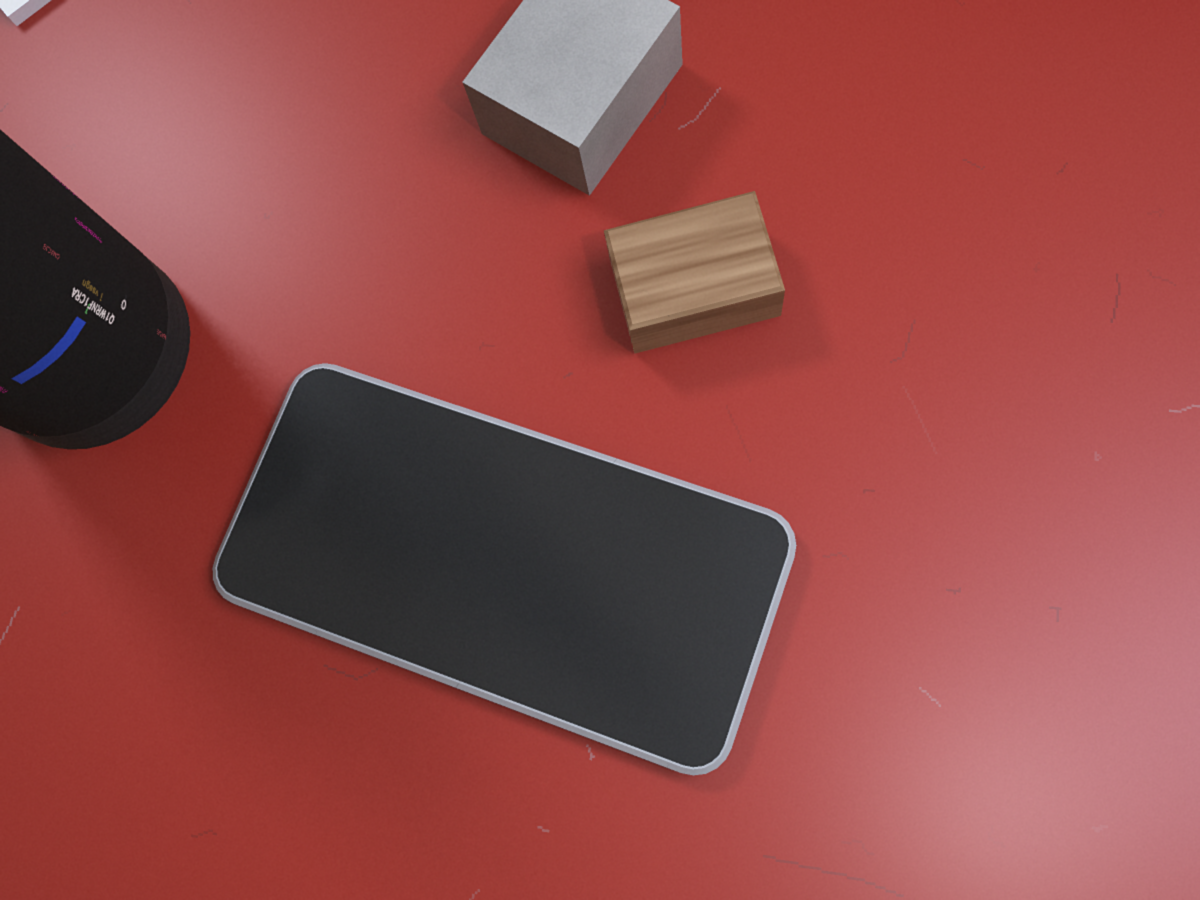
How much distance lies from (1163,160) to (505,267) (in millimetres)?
193

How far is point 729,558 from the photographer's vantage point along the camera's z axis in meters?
0.31

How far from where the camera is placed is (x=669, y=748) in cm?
29.8

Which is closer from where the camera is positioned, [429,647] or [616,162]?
[429,647]

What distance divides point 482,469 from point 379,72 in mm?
137

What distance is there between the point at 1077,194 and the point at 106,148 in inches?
11.67

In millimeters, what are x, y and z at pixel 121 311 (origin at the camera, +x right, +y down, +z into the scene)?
(-127, -37, 308)

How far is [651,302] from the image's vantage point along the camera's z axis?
0.32 meters

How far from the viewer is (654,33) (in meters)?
0.33

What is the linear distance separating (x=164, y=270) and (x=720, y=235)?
17.0 centimetres

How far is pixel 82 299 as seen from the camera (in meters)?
0.29

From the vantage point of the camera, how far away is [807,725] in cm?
30.4

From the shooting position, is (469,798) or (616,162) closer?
(469,798)

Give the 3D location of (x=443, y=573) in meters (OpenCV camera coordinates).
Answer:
(-0.042, 0.034, 0.315)

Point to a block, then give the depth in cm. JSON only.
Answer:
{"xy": [575, 81], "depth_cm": 32.5}

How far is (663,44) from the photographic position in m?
0.33

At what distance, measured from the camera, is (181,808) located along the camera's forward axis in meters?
0.31

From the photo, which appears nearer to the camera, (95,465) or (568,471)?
(568,471)
